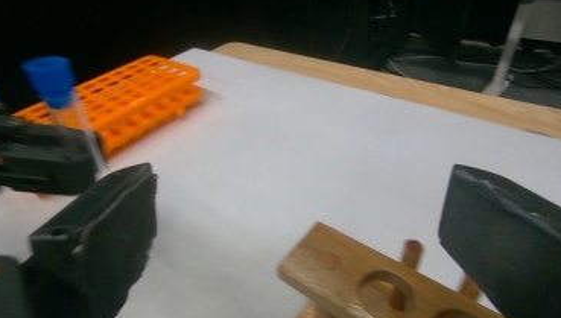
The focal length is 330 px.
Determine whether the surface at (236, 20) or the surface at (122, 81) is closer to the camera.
the surface at (122, 81)
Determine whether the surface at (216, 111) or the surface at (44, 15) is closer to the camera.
the surface at (216, 111)
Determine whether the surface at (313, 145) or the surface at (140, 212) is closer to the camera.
the surface at (140, 212)
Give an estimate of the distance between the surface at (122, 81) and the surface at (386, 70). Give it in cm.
About 161.4 cm.
